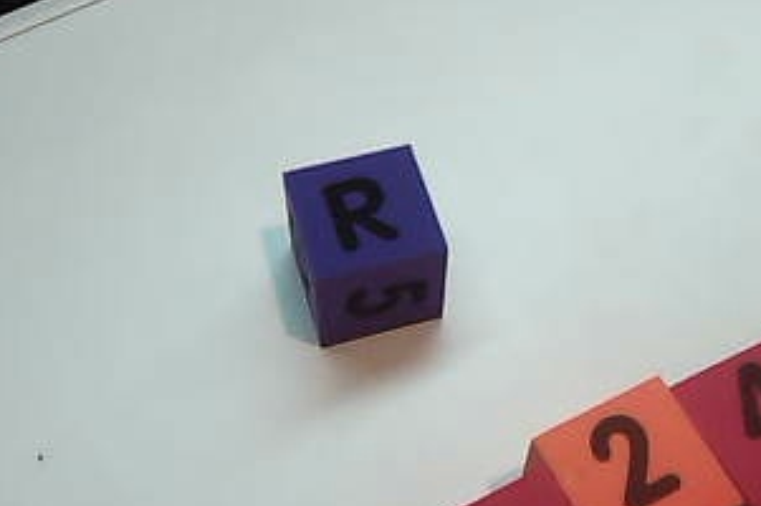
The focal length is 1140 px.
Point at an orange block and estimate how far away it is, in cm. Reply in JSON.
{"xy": [645, 481], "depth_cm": 36.8}
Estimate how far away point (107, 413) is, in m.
0.423
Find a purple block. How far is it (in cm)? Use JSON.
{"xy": [365, 228], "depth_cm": 41.6}
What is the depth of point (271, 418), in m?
0.426
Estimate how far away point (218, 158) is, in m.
0.493
